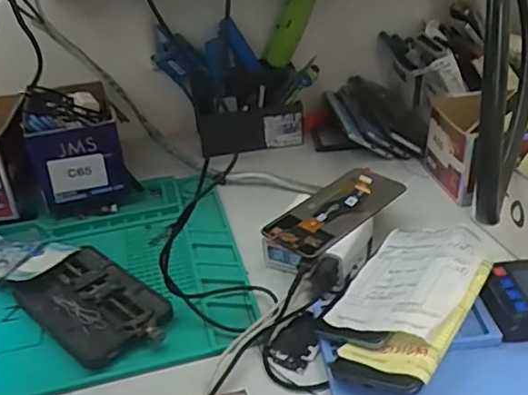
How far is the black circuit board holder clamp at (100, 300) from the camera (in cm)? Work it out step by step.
Edge pixels: (9, 285), (172, 315)
Actual size ~ 15.4 cm
Apparent size = sqrt((172 - 9)**2 + (315 - 285)**2) = 166 px
Focal length ~ 590 px
Depth = focal length * actual size / apparent size = 590 * 15.4 / 166 = 54.7 cm
